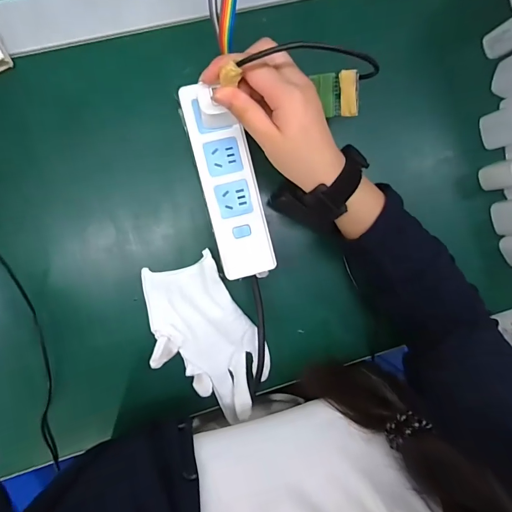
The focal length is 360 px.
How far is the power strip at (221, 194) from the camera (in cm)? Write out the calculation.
Endpoints: (199, 83), (252, 275)
Real span ≈ 20.3 cm
Span in the image = √((252 − 199)² + (275 − 83)²) = 199 px
Depth = focal length × real span ÷ span in the image = 360 × 20.3 ÷ 199 = 36.7 cm
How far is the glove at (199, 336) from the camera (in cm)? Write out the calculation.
Endpoints: (207, 248), (224, 415)
Real span ≈ 17.7 cm
Span in the image = √((224 − 207)² + (415 − 248)²) = 168 px
Depth = focal length × real span ÷ span in the image = 360 × 17.7 ÷ 168 = 37.9 cm
